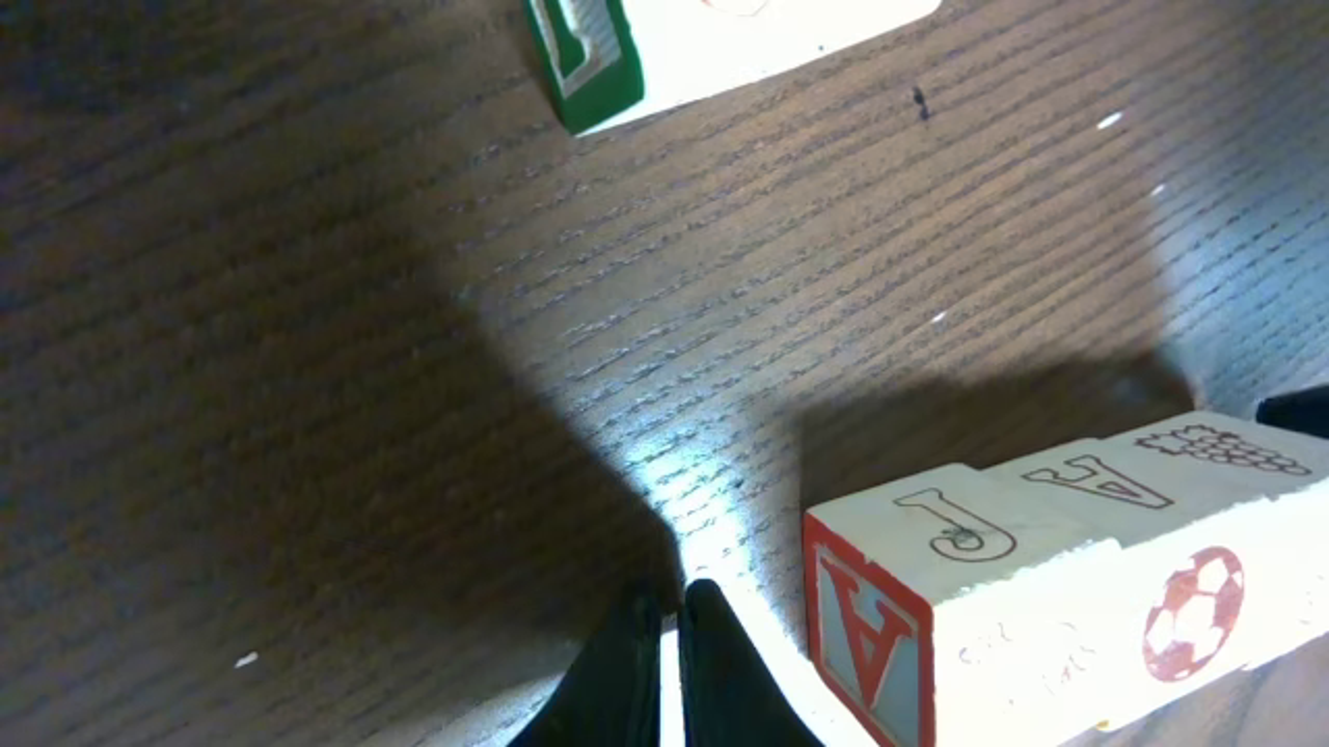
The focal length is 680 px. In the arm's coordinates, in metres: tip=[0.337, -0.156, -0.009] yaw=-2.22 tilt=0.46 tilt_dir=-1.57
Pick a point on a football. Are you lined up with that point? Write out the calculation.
Football: at (1192, 615)
Spot straight below the gripper: (657, 605)
Error right in the image ≈ 0.066 m
Error up in the image ≈ 0.002 m
Image right, in the arm's axes = (cos(yaw), sin(yaw)) = (cos(-2.22), sin(-2.22)) = (-0.605, -0.797)
Image up, in the arm's axes = (-sin(yaw), cos(yaw)) = (0.797, -0.605)
Move = error right · image right + error up · image up = 0.066 · (-0.605, -0.797) + 0.002 · (0.797, -0.605) = (-0.038, -0.054) m
Target = tip + move = (0.337, -0.156) + (-0.038, -0.054) = (0.299, -0.210) m
Distance to move = √((-0.038)² + (-0.054)²) = 0.066 m
Lined up (within 0.02 m)? 0.066 ≥ 0.02, so no
